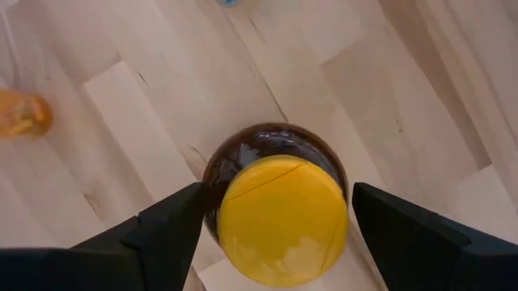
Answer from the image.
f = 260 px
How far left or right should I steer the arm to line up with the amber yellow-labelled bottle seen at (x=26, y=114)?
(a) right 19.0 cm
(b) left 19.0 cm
(b)
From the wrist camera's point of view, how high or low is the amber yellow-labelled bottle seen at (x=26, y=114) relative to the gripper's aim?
up 0.8 cm
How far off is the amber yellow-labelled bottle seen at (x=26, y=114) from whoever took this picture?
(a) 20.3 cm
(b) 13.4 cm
(a)
